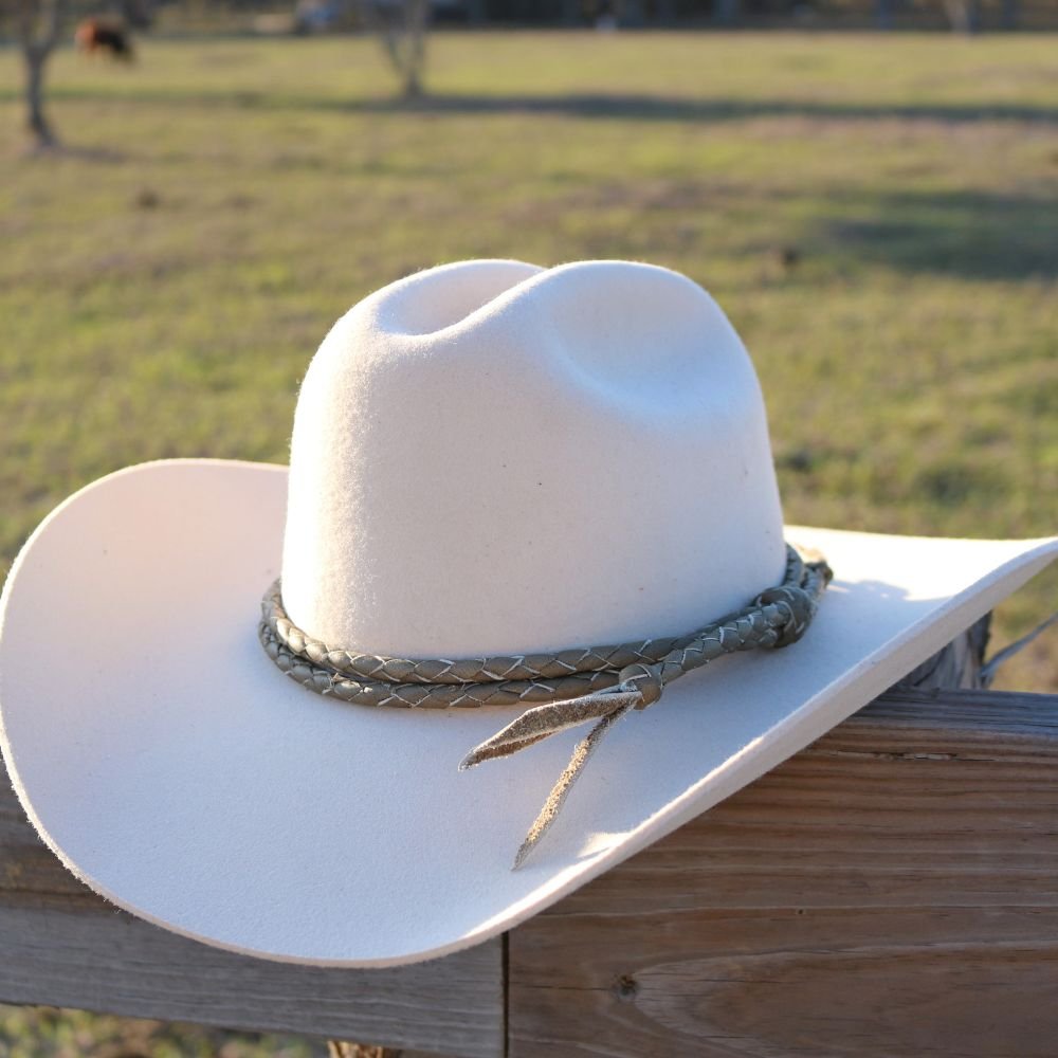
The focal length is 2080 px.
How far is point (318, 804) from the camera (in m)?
0.734
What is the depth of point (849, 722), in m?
0.707
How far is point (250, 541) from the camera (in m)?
0.920
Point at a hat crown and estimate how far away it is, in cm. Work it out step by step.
Location: (528, 464)
Edge pixels: (291, 498), (765, 431)
Size in pixels = sqrt((765 - 291)^2 + (498 - 431)^2) = 479 px
Actual size: about 17.5 cm
Depth = focal length * actual size / size in pixels = 2080 * 17.5 / 479 = 76.0 cm
